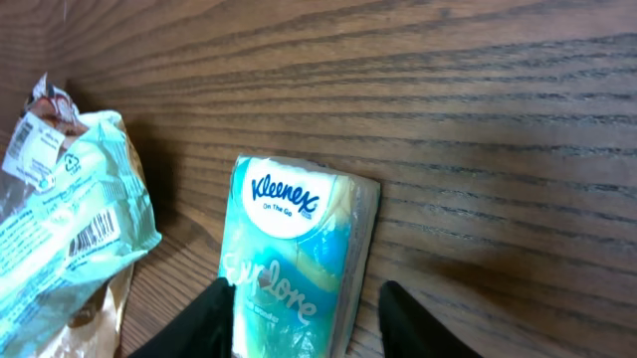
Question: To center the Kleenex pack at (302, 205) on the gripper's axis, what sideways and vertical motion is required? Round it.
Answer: 0 cm to the left, then 2 cm up

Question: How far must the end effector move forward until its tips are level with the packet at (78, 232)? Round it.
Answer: 6 cm

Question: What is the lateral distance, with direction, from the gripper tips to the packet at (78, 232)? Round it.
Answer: 11 cm to the left

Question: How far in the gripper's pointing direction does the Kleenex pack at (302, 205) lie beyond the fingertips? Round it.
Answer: 2 cm

